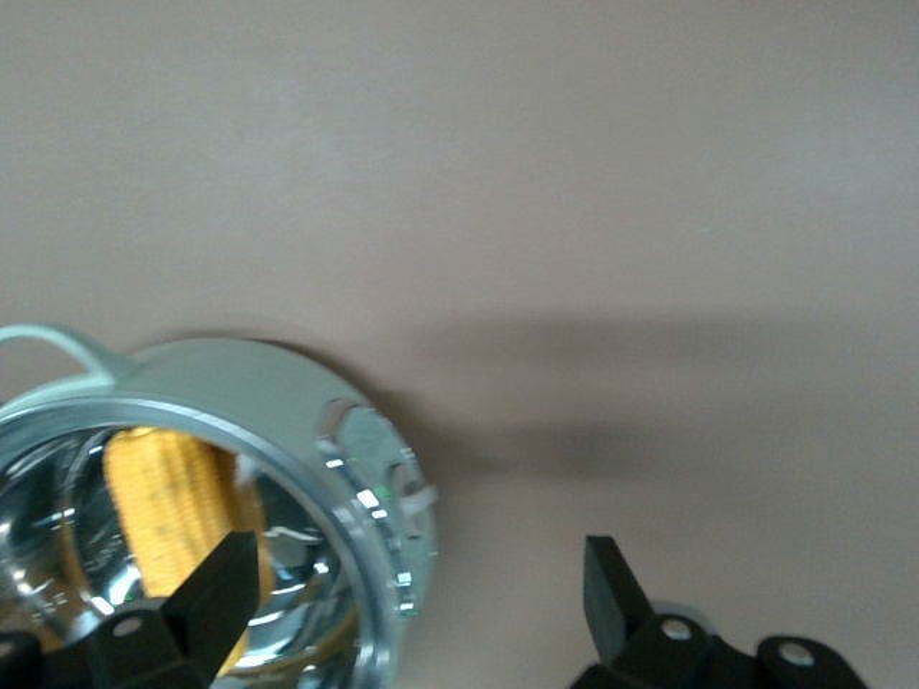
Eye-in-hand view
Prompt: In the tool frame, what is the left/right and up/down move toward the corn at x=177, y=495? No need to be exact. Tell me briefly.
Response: Shift 14cm to the left and 4cm down.

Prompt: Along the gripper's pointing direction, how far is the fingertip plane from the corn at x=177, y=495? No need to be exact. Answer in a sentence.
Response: The forward offset of the corn at x=177, y=495 from the gripper's fingertips along the gripper's pointing direction is 13cm.

